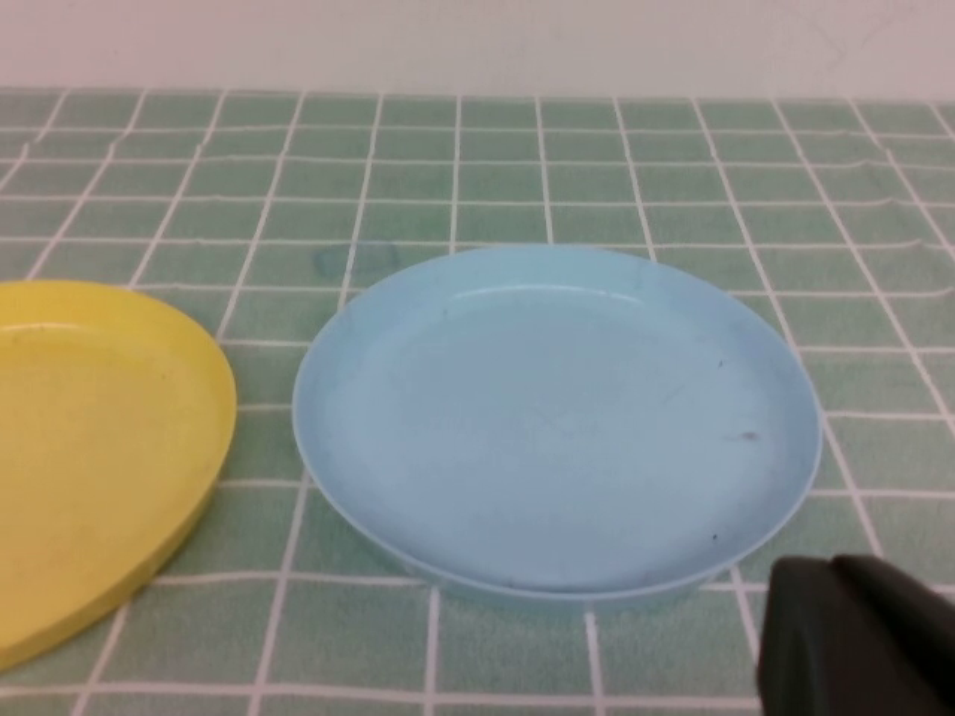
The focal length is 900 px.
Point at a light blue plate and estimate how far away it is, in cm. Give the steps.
Position in the image: (557, 419)
Endpoints: (293, 423), (819, 423)
Size in pixels = 819 - 293 = 526 px
Physical size ≈ 18.8 cm
Distance from the camera = focal length · physical size / size in pixels = 900 · 18.8 / 526 = 32.2 cm
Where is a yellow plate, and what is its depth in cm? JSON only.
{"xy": [96, 446], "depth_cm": 32.9}
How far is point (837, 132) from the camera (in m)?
0.508
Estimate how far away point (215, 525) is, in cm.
30.6
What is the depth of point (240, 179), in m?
0.468
